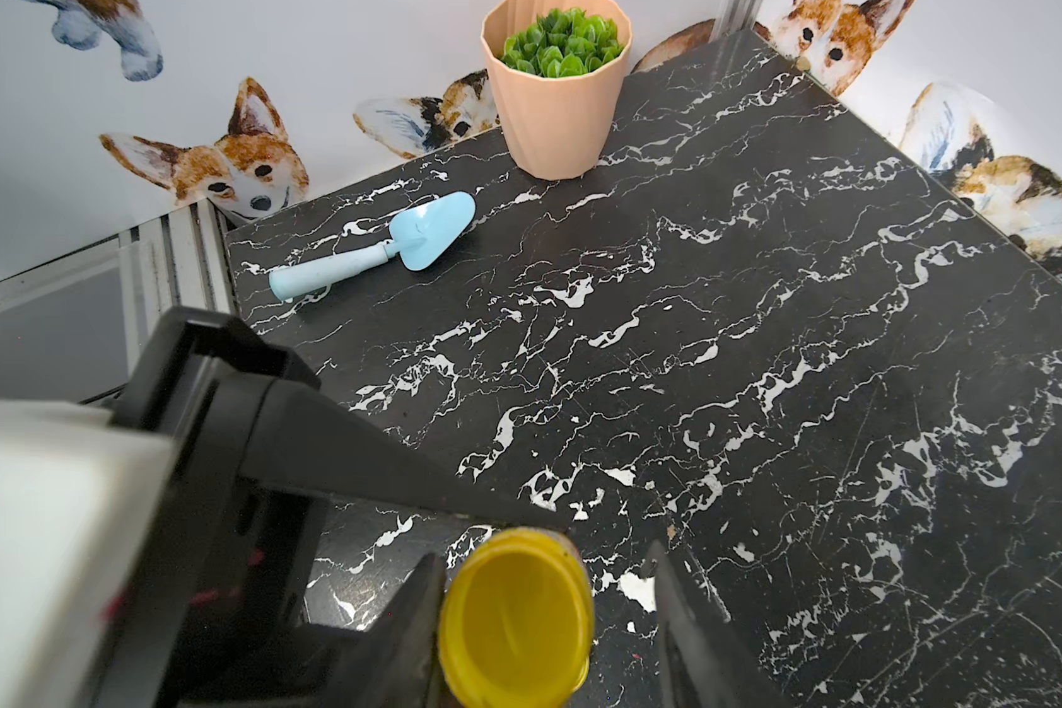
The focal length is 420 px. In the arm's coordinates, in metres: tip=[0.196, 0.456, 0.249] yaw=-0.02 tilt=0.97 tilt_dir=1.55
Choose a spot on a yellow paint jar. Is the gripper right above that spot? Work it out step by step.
Yellow paint jar: pixel (513, 575)
Spot straight below the gripper: (554, 576)
Gap right in the picture: about -0.008 m
Gap up in the picture: about 0.000 m
Picture right, in the arm's axes = (cos(yaw), sin(yaw)) = (cos(-0.02), sin(-0.02)) = (1.000, -0.020)
Picture up, in the arm's axes = (-sin(yaw), cos(yaw)) = (0.020, 1.000)
Move = gap right * picture right + gap up * picture up = -0.008 * (1.000, -0.020) + 0.000 * (0.020, 1.000) = (-0.008, 0.000) m
Target = tip + move = (0.196, 0.456) + (-0.008, 0.000) = (0.188, 0.456) m
Distance to move = sqrt((-0.008)^2 + 0.000^2) = 0.008 m
Lined up (within 0.02 m)? 0.008 < 0.02, so yes
